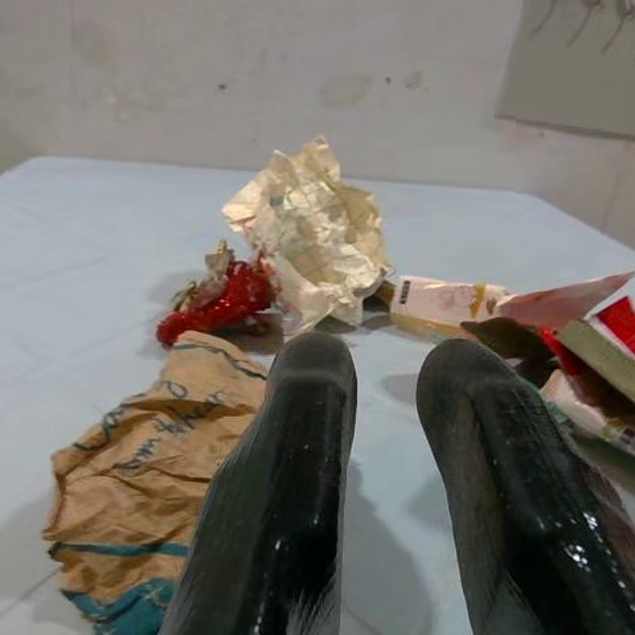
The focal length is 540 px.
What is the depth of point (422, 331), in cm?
36.6
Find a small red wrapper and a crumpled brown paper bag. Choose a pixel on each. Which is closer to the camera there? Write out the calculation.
Small red wrapper: pixel (218, 303), depth ~ 30.8 cm
Crumpled brown paper bag: pixel (142, 468), depth ~ 17.4 cm
Compare the depths: 17.4 < 30.8
Closer to the camera: crumpled brown paper bag
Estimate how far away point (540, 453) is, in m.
0.07
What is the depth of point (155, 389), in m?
0.20
